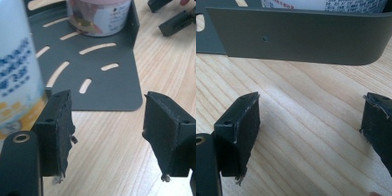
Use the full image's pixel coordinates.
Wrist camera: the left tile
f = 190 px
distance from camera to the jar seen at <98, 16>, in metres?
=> 0.252 m
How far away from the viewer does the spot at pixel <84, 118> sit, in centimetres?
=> 20.5 cm
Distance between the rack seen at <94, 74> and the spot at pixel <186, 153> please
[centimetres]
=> 17.4 cm
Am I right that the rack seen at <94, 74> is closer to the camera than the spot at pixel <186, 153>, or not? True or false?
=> false
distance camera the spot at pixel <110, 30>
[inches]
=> 10.8 in
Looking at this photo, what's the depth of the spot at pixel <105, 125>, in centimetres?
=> 20.2 cm
